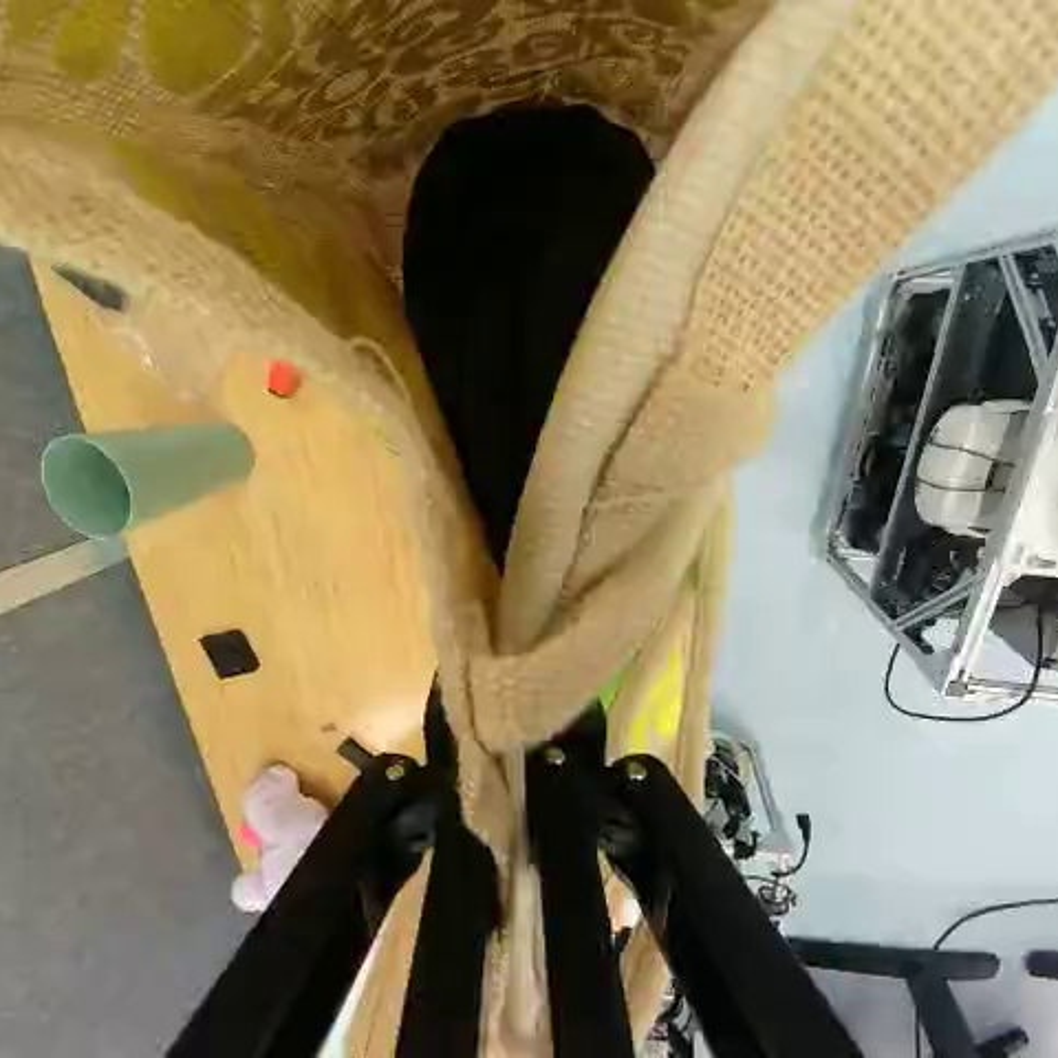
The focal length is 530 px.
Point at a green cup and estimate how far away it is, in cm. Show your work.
Position in the image: (144, 472)
Edges: (143, 429), (153, 519)
Span in the image = sqrt((153 - 143)^2 + (519 - 429)^2) = 91 px
Actual span: about 8.2 cm
Distance = focal length * actual span / span in the image = 530 * 8.2 / 91 = 47.8 cm
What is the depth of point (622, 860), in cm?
12.5
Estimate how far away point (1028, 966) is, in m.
1.437
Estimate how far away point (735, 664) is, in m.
1.310
